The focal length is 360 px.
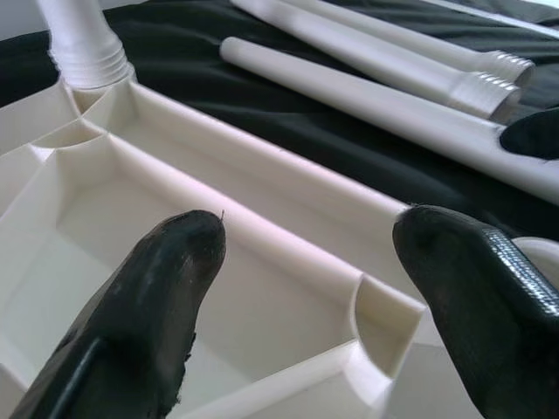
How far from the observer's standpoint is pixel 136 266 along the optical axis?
66 millimetres

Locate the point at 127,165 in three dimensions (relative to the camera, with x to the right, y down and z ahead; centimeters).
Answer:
(-9.3, -2.7, 21.5)

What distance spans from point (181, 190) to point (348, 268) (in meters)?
0.10

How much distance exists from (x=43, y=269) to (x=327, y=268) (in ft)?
0.49

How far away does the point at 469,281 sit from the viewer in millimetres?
69

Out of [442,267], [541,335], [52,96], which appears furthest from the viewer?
[52,96]

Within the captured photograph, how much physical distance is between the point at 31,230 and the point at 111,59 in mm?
121

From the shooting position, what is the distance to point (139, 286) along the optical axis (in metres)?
0.06

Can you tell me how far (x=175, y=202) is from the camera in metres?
0.21

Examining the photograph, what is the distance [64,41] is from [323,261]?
205 mm

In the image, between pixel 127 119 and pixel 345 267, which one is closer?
pixel 345 267

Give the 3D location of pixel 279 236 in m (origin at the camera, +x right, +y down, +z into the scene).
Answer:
(-0.001, 0.013, 0.173)

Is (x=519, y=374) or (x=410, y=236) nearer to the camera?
(x=519, y=374)

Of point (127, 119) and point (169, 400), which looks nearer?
point (169, 400)

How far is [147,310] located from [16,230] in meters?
0.15

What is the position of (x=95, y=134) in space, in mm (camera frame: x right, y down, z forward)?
(-109, -44, 208)

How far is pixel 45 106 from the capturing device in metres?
0.23

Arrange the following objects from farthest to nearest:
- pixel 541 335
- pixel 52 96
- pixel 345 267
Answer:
pixel 52 96 → pixel 345 267 → pixel 541 335

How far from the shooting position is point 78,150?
19.7 cm

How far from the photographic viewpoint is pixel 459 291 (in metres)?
0.07

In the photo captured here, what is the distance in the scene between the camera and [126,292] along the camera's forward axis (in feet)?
0.20

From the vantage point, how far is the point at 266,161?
0.22 meters

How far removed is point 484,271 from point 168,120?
0.23 m
